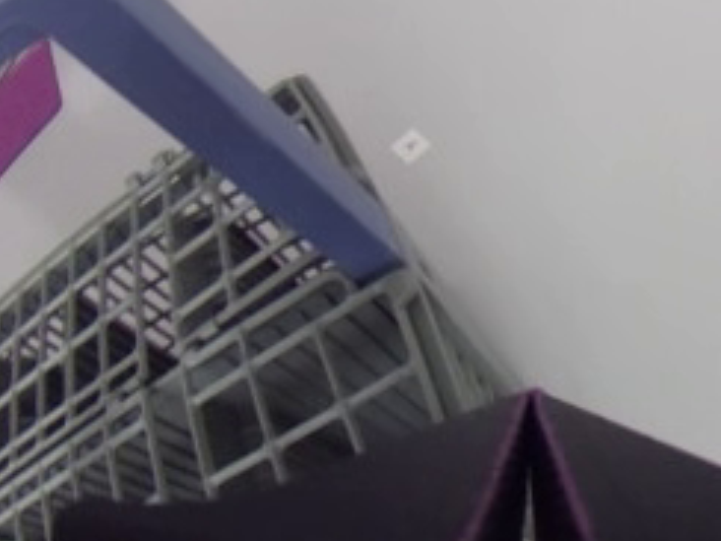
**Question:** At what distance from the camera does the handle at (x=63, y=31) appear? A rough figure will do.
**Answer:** 10 cm

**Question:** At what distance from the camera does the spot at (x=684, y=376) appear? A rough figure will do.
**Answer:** 21 cm

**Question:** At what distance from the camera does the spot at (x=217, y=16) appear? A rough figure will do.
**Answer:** 52 cm

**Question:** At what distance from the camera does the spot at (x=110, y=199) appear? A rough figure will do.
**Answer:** 45 cm

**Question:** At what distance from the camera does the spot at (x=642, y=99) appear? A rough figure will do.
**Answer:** 27 cm

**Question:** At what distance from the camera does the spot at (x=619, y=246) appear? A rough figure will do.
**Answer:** 24 cm

